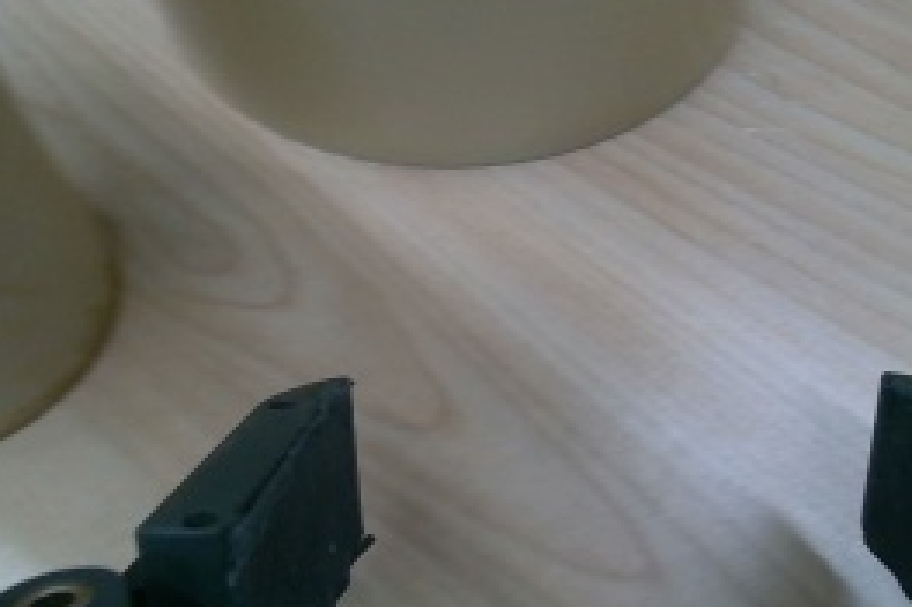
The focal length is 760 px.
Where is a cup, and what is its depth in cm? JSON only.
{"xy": [410, 57], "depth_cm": 12.2}
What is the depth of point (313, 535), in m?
0.076
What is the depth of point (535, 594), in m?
0.108
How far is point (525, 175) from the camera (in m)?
0.146
